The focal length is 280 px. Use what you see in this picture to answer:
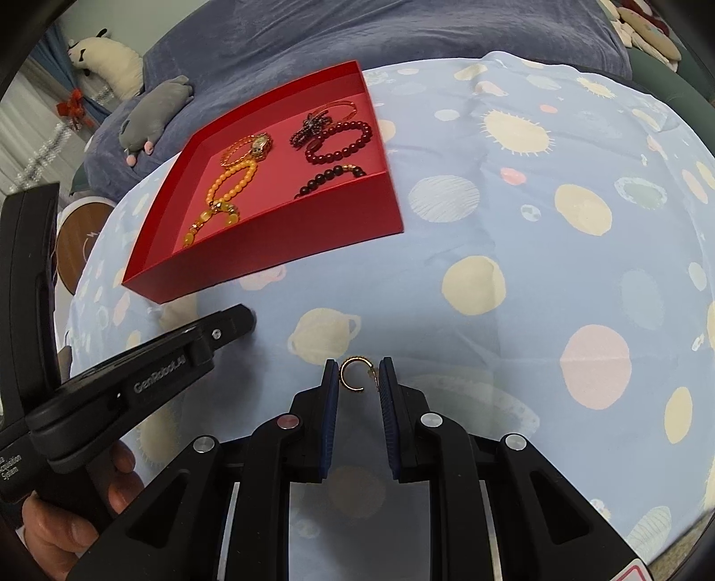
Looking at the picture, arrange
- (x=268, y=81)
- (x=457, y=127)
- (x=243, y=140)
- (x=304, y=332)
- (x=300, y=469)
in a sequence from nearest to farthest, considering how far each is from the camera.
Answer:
(x=300, y=469) < (x=304, y=332) < (x=457, y=127) < (x=243, y=140) < (x=268, y=81)

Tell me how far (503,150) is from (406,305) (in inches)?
5.86

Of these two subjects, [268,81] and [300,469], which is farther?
[268,81]

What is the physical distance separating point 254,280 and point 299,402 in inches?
4.88

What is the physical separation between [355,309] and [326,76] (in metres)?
0.285

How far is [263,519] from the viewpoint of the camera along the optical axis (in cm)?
4.2

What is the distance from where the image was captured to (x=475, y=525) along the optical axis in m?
0.040

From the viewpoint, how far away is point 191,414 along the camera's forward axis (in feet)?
0.533

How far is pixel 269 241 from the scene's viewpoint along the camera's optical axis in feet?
0.531

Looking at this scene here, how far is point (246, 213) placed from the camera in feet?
0.749

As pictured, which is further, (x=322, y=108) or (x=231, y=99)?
(x=231, y=99)

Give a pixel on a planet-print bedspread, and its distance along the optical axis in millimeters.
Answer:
(514,233), 144 millimeters

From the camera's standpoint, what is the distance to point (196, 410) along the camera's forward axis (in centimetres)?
16.3

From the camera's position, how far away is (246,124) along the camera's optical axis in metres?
0.287

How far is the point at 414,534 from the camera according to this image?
0.098m

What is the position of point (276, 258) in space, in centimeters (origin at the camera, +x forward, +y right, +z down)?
(17.9, -5.6, -2.8)

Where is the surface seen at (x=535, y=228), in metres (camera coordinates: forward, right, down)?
(0.140, 0.108, -0.045)

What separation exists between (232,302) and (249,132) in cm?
25.7
